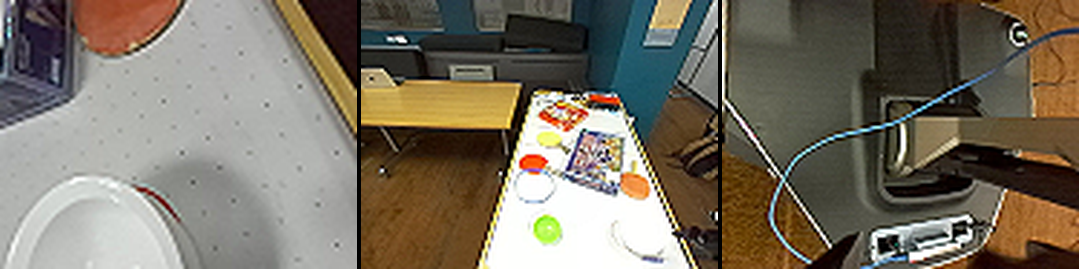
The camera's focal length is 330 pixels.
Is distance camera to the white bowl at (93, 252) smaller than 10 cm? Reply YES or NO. NO
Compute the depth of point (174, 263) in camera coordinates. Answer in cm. 17 cm
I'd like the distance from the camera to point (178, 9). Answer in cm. 29 cm
